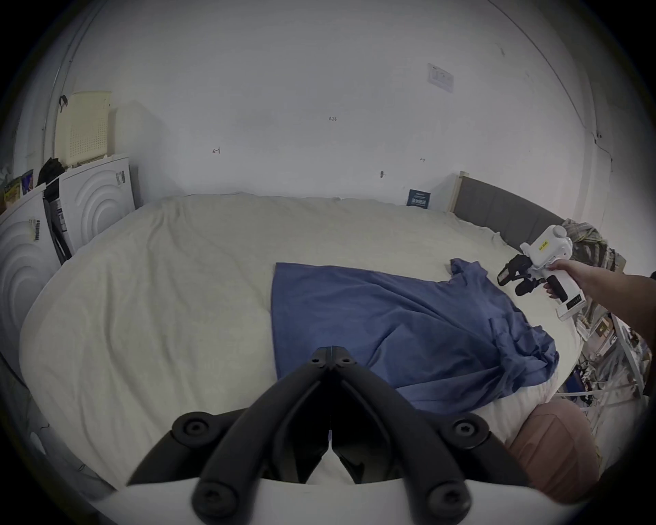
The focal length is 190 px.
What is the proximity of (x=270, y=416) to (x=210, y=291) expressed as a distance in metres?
0.33

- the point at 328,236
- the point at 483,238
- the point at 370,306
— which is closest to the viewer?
the point at 370,306

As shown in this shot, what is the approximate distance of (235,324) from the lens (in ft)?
0.87

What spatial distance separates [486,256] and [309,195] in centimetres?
95.0

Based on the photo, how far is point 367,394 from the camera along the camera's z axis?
0.203 feet

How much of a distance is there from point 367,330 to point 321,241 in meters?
0.31

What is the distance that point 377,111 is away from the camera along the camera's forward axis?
2.853 feet

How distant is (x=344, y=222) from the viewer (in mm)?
678

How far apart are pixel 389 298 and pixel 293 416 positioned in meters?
0.30

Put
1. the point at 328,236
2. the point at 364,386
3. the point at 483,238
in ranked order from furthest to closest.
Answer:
the point at 483,238 → the point at 328,236 → the point at 364,386

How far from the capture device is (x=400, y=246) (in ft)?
1.85

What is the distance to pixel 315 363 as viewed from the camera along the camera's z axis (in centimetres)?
9.0

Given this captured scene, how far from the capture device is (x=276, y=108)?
0.80m

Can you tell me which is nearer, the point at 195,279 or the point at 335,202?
the point at 195,279

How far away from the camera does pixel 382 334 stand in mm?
271

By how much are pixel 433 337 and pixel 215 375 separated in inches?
12.39

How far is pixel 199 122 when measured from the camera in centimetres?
74.3

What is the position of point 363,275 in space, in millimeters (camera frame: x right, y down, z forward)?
(70, 25, 388)

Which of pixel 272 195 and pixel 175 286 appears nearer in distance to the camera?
pixel 175 286

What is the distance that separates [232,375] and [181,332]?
11.3cm

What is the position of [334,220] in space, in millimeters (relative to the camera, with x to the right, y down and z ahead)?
(21, -151, 682)

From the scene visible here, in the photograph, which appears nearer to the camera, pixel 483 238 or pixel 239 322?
pixel 239 322

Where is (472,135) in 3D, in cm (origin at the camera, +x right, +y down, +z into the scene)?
(104.6, -93.2, 95.3)
